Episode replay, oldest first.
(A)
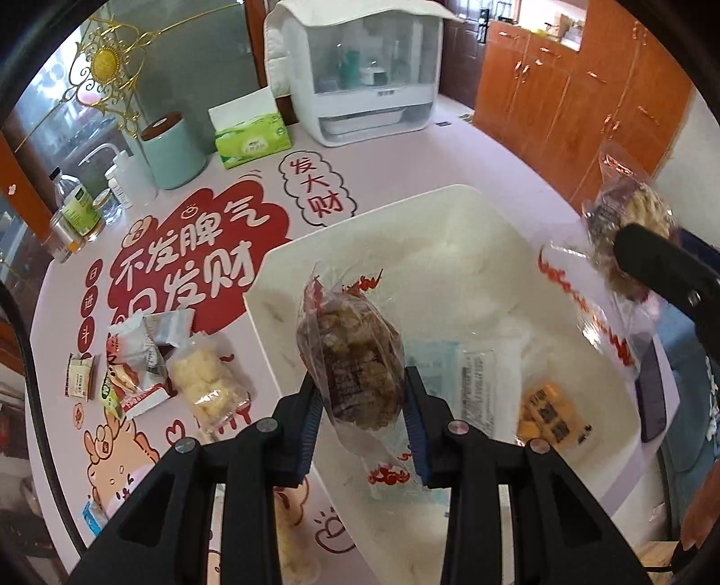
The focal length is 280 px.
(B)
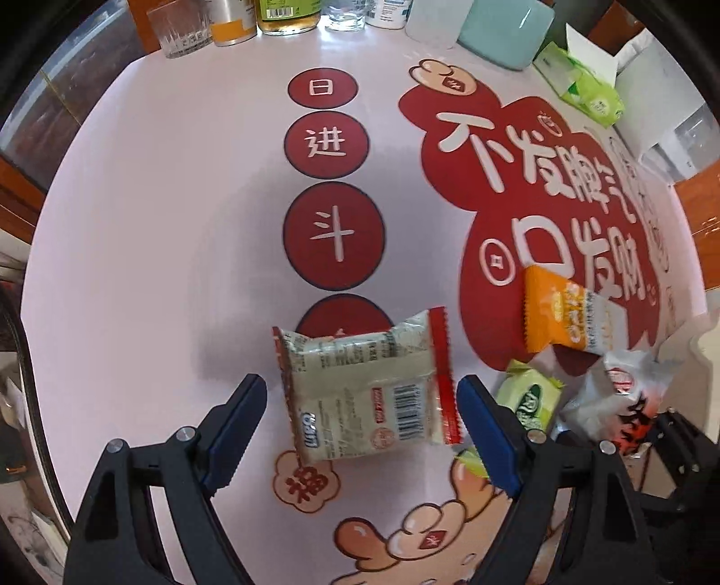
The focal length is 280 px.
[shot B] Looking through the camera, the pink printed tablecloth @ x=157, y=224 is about 5.2 in away.
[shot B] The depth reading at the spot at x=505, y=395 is 4.9 in.
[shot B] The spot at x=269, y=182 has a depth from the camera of 5.7 in.
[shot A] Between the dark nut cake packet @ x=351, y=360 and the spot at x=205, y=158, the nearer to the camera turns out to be the dark nut cake packet @ x=351, y=360.
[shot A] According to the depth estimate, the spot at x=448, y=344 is 8.3 in from the camera.
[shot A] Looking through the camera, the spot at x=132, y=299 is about 11.9 in away.
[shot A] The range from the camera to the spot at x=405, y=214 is 9.9 in.
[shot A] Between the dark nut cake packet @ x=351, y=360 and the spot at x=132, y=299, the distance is 15.2 in.
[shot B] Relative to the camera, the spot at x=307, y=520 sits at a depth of 4.5 in.
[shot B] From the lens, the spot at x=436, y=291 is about 5.7 in away.
